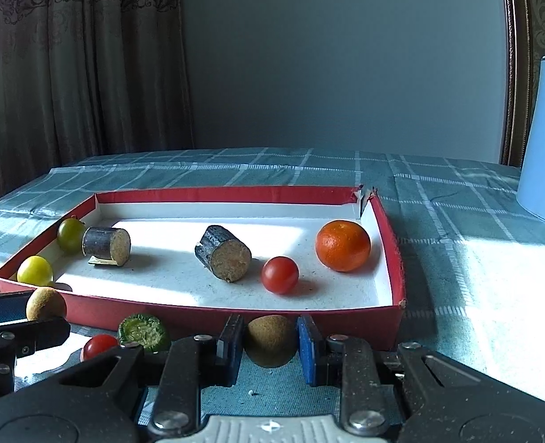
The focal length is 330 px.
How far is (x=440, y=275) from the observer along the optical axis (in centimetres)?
24.2

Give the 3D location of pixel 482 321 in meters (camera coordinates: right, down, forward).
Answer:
(0.144, 0.066, 0.187)

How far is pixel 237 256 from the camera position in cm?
24.7

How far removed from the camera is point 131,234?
33.0 cm

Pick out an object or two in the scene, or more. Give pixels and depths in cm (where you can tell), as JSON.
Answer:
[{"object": "red tray", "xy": [224, 311]}, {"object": "checked teal tablecloth", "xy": [473, 266], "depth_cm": 24.7}, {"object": "red cherry tomato", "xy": [280, 274], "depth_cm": 22.9}]

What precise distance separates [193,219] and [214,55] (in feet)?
3.639

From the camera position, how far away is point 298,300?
229 mm

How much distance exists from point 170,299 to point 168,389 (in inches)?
6.99

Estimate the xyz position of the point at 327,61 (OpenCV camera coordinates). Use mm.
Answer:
(188, -553, 1044)

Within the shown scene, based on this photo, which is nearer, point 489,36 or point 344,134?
point 489,36

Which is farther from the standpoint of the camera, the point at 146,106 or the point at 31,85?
the point at 146,106

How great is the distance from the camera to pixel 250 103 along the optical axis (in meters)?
1.237

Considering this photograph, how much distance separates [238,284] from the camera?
0.815 feet

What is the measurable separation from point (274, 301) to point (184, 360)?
0.505 ft

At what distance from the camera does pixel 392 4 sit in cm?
86.0

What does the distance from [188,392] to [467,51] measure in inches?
43.93

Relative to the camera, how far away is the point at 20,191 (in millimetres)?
543

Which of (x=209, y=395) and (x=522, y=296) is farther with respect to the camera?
(x=522, y=296)
